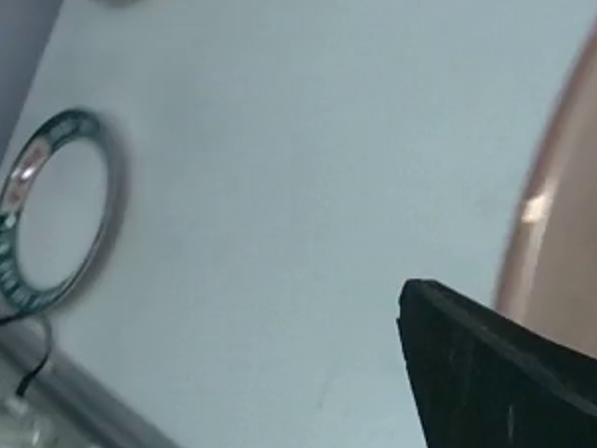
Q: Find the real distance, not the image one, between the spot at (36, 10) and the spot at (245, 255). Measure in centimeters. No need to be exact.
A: About 49 centimeters.
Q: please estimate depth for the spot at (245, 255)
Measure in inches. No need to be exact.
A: About 22 inches.
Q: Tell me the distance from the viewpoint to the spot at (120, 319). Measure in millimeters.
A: About 625 millimeters.
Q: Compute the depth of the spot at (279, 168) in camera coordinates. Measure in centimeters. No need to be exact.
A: About 55 centimeters.
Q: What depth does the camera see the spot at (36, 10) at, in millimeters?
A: About 868 millimeters.
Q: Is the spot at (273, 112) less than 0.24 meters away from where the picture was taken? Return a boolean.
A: False
